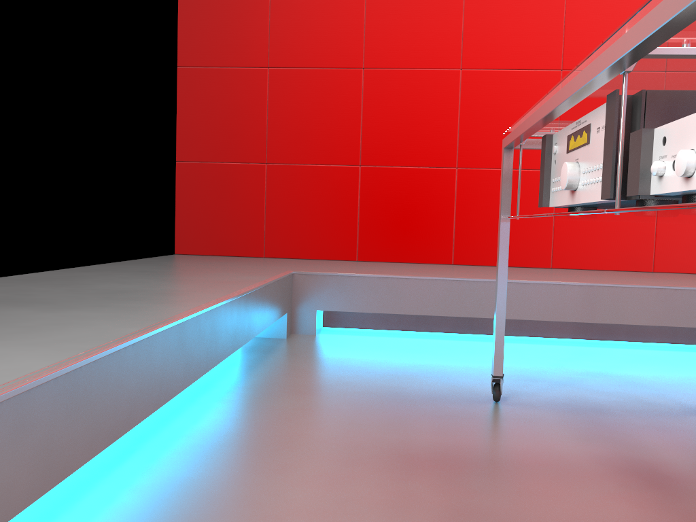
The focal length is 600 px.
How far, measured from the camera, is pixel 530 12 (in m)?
3.02

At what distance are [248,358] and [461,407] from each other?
76 centimetres

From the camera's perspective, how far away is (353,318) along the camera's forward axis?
8.51ft

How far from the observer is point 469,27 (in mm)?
3054

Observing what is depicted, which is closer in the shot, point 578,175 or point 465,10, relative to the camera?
point 578,175

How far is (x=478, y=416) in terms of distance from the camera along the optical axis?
4.73ft

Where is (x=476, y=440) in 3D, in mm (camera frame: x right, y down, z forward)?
(273, 381, 1283)

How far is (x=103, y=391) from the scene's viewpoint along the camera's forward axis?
35.4 inches

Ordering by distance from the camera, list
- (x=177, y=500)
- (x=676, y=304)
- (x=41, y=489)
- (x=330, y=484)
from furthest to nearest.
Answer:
1. (x=676, y=304)
2. (x=330, y=484)
3. (x=177, y=500)
4. (x=41, y=489)

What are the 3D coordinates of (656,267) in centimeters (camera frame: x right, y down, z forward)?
(156, 3, 304)

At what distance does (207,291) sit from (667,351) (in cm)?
176

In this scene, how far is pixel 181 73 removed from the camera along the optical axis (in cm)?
321

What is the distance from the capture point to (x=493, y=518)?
942 mm

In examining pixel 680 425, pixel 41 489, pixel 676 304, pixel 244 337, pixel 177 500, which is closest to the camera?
pixel 41 489

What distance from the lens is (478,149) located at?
3086mm

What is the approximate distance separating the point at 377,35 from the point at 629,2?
1246mm

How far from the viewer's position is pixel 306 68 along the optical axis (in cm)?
314

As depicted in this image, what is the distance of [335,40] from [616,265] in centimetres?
184

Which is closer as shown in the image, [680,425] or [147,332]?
[147,332]

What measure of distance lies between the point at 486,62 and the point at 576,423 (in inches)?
84.8

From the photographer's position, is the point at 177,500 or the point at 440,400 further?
the point at 440,400

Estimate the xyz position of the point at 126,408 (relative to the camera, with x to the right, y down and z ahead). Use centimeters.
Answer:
(-36, 24, 98)

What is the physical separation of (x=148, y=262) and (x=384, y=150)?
1307 mm
